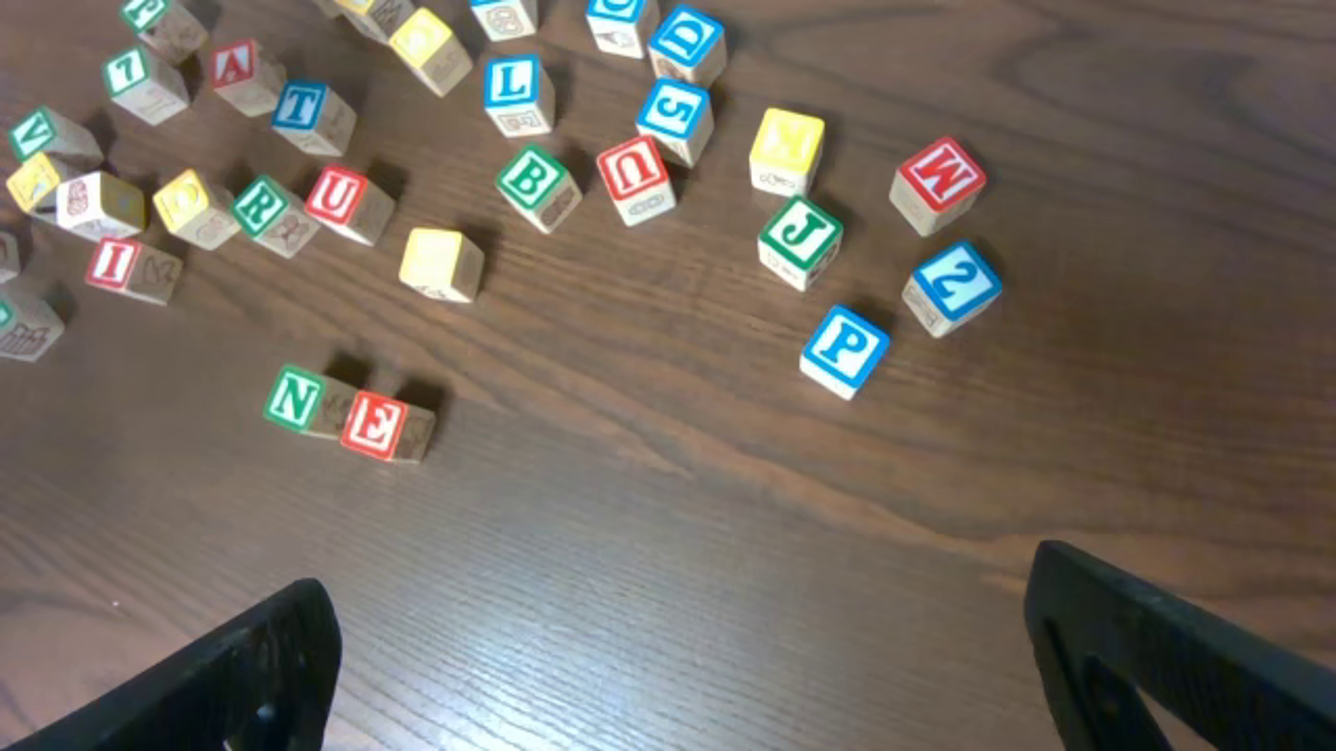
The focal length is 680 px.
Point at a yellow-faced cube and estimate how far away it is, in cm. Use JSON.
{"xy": [785, 153], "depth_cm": 33.3}
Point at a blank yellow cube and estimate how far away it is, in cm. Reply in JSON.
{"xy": [193, 201], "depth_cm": 39.2}
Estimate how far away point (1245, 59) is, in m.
0.334
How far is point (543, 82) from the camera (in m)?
0.376
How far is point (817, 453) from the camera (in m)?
0.331
